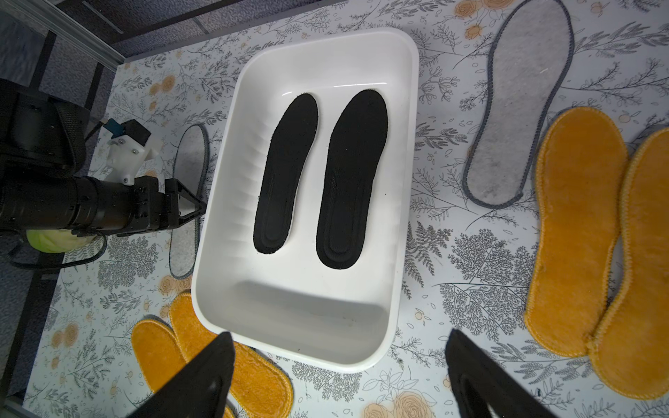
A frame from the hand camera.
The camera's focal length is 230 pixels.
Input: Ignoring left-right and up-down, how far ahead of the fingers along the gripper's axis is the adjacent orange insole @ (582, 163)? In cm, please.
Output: Approx. 18 cm.
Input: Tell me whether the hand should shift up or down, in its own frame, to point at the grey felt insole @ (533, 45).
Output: For pointing at the grey felt insole @ (533, 45), the required vertical shift in the gripper's own frame is up.
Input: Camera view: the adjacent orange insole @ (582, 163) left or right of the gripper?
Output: Hmm, right.
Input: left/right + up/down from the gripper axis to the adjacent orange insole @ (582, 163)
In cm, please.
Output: Go 25 cm to the right and 2 cm up.
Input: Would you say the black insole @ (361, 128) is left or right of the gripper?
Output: Hmm, right.
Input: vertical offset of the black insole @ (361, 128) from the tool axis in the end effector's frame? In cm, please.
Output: The gripper's vertical error to the black insole @ (361, 128), expressed in its own frame, is 4 cm up.
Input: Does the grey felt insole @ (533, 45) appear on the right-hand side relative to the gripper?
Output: Yes
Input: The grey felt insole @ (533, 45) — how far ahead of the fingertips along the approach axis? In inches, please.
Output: Estimated 11 in.
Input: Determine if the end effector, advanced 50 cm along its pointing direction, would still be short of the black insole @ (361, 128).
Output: No
